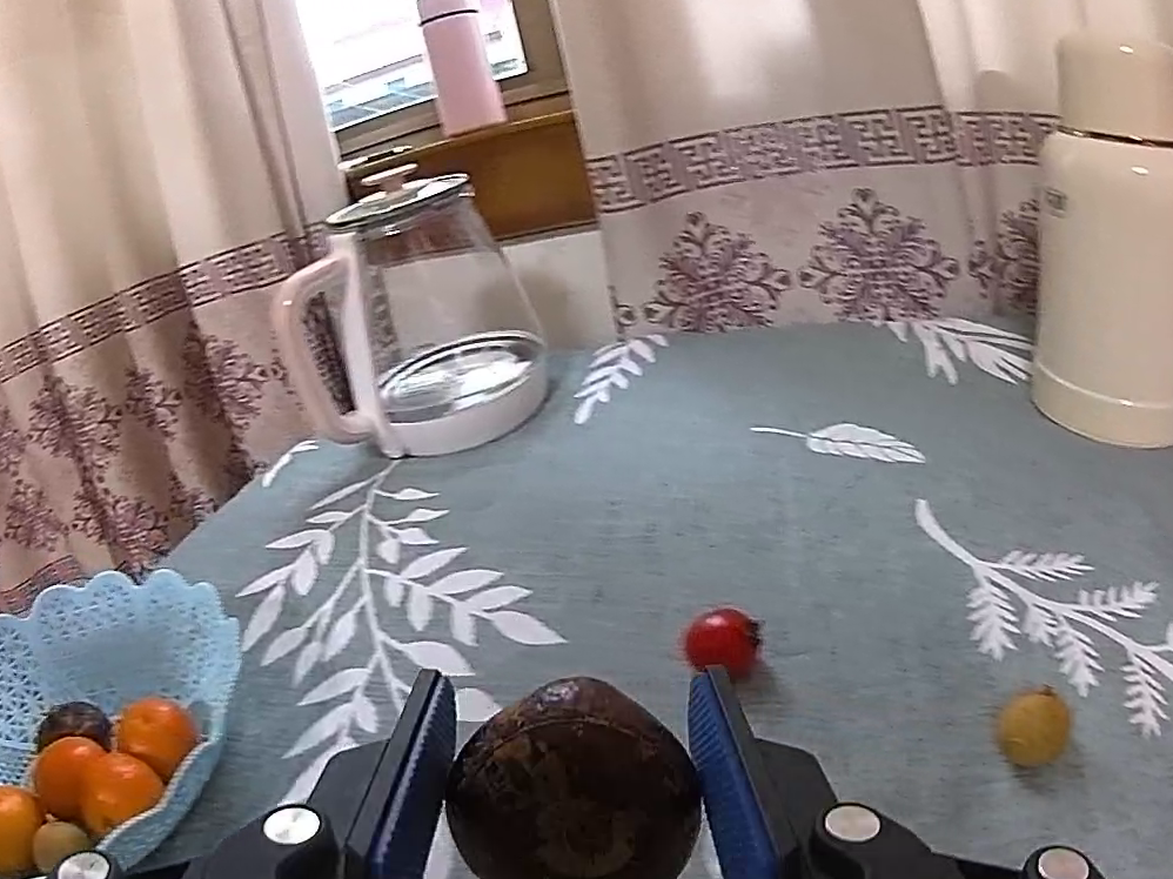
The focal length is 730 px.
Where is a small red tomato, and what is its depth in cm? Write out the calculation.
Position in the image: (718, 637)
Endpoints: (686, 630), (758, 650)
Apparent size = sqrt((758 - 686)^2 + (650 - 630)^2) = 75 px
True size ≈ 3.0 cm
Distance = focal length * true size / apparent size = 730 * 3.0 / 75 = 29.2 cm
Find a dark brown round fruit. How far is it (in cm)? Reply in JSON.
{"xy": [575, 802], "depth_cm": 9.8}
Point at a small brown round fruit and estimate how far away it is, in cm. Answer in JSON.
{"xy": [59, 838], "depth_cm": 22.2}
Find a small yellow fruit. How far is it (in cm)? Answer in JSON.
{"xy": [1032, 726], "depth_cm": 20.0}
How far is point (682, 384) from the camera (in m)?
0.530
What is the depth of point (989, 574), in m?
0.289
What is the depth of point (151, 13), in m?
0.560
